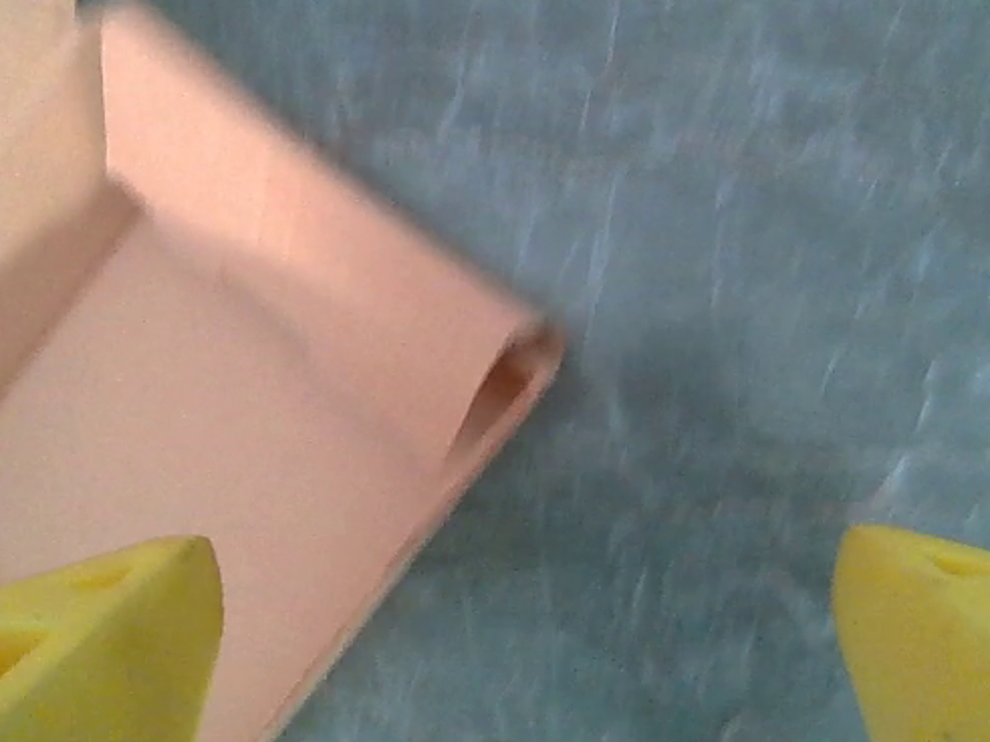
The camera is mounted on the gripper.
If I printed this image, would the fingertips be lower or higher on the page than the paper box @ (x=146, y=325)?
Lower
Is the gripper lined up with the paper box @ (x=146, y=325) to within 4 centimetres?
No
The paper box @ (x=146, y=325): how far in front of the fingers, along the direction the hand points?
Approximately 8.7 centimetres
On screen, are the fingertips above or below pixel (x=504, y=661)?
Above
